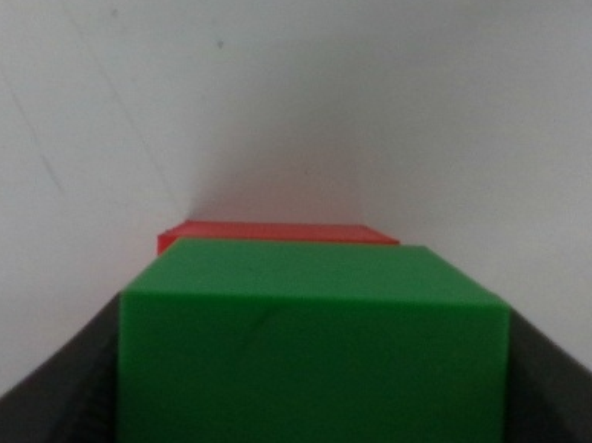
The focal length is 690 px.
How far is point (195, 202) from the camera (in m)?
0.187
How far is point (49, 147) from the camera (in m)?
0.186
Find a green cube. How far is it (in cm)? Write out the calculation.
Location: (309, 342)
Edge pixels: (120, 341), (507, 341)
Apparent size = 507 - 120 = 387 px
Physical size ≈ 5.3 cm
Depth = focal length × physical size / apparent size = 690 × 5.3 / 387 = 9.4 cm
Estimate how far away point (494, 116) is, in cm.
18.8
